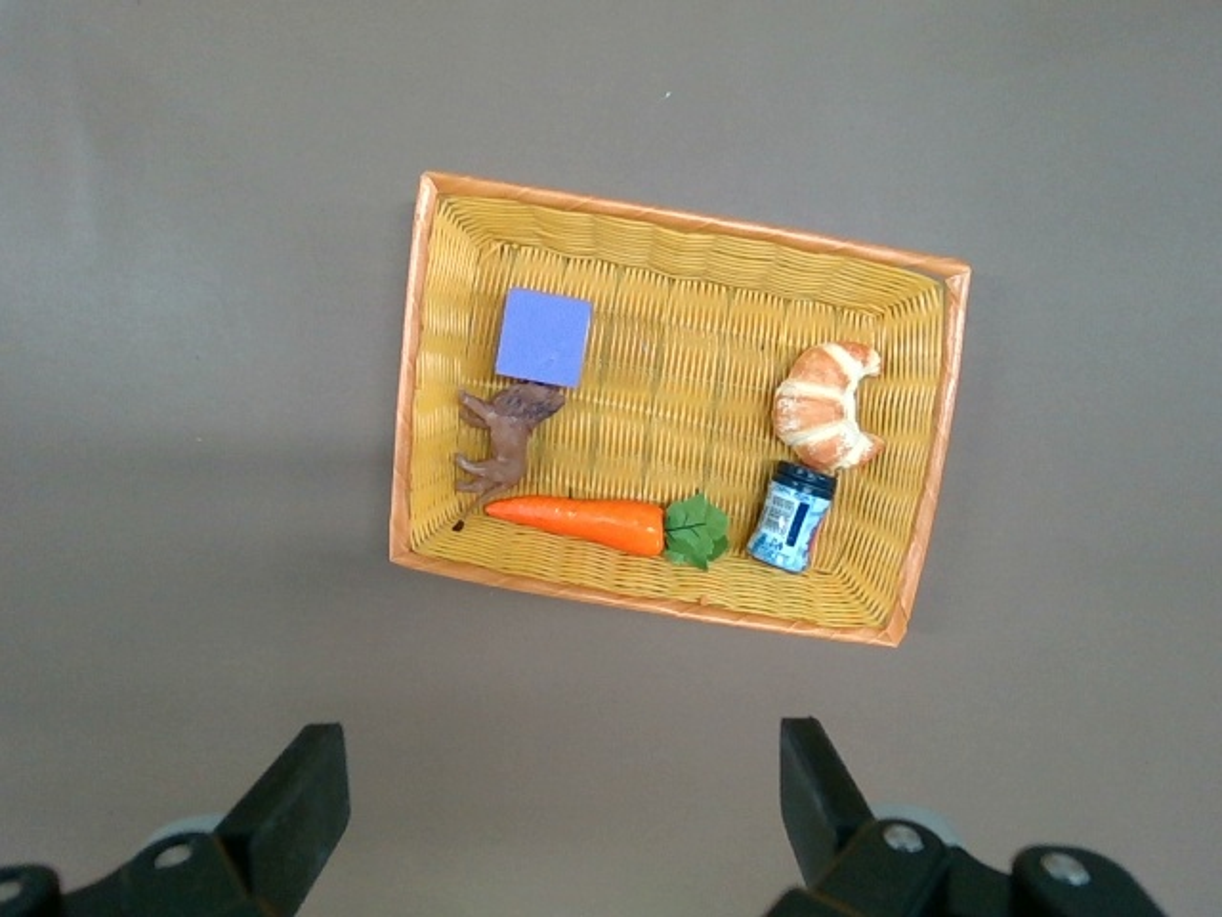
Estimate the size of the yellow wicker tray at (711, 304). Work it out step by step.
Physical size ≈ 39.7 cm
Opposite edges: (402, 369), (943, 456)
Size in pixels = sqrt((943 - 402)^2 + (456 - 369)^2) = 548 px
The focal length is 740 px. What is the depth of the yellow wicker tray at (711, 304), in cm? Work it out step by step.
Depth = focal length * physical size / size in pixels = 740 * 39.7 / 548 = 53.6 cm
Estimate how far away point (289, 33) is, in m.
0.559
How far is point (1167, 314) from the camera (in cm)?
58.2
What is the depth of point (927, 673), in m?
0.622
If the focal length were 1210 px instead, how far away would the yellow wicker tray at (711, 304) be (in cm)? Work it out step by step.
Depth = focal length * physical size / size in pixels = 1210 * 39.7 / 548 = 87.7 cm
